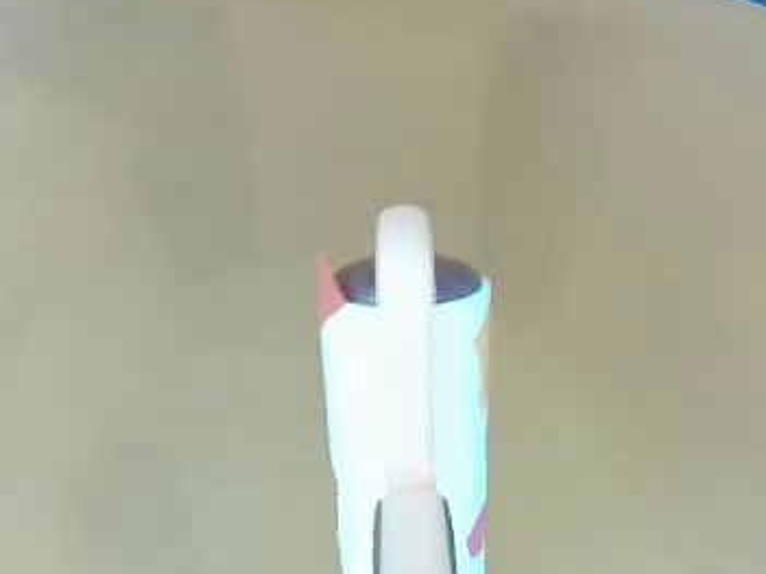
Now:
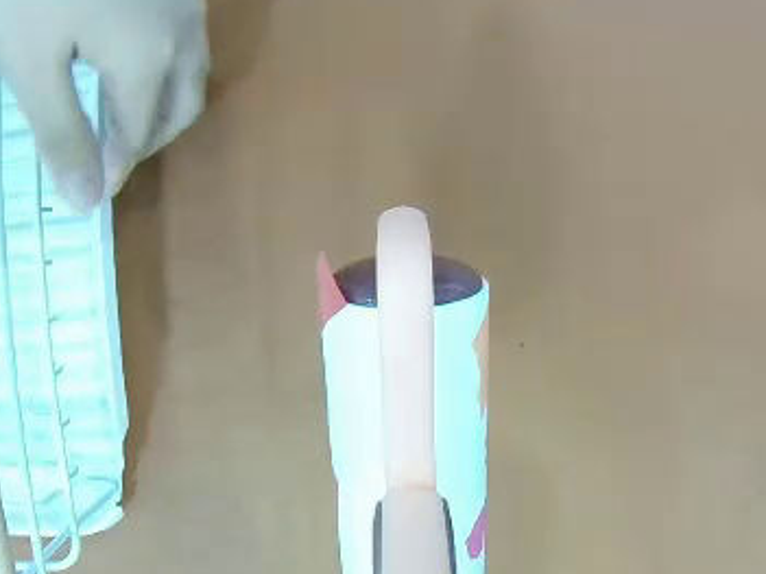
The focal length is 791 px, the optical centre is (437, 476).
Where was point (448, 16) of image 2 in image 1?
[723, 184]
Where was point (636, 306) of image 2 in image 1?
out of view
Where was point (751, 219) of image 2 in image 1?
out of view
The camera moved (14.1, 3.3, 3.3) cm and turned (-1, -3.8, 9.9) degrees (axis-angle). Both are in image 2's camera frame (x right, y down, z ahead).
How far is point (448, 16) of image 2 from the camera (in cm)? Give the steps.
Match in image 1: (723, 184)
Lens distortion: too large to triangulate
Depth ≈ 33.1 cm
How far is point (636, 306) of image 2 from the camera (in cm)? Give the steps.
Match in image 1: out of view, so can't triangulate
Depth ≈ 38.2 cm
